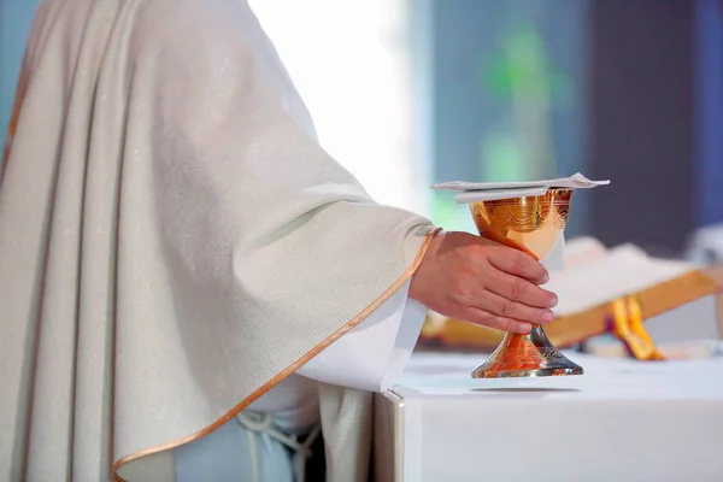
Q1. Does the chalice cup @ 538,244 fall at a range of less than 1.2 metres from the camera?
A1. no

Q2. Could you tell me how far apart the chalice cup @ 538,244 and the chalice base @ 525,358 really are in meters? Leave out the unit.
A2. 0.13

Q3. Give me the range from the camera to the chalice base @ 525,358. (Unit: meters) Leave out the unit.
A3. 1.78

